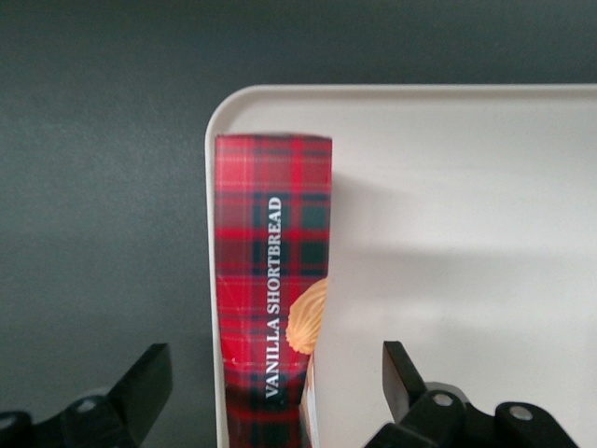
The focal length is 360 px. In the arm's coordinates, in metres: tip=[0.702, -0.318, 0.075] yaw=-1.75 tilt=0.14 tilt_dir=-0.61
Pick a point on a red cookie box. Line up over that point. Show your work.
Red cookie box: pixel (270, 288)
Spot straight below the gripper: (274, 344)
Gap right in the picture ≈ -0.001 m
Gap up in the picture ≈ 0.033 m
Picture right, in the arm's axes = (cos(yaw), sin(yaw)) = (cos(-1.75), sin(-1.75)) = (-0.178, -0.984)
Picture up, in the arm's axes = (-sin(yaw), cos(yaw)) = (0.984, -0.178)
Move = gap right × picture right + gap up × picture up = -0.001 × (-0.178, -0.984) + 0.033 × (0.984, -0.178) = (0.033, -0.005) m
Goal = tip + move = (0.702, -0.318) + (0.033, -0.005) = (0.735, -0.323) m
Distance to move = √(0.033² + (-0.005)²) = 0.033 m
Lined up already (within 0.02 m)? 0.033 ≥ 0.02, so no
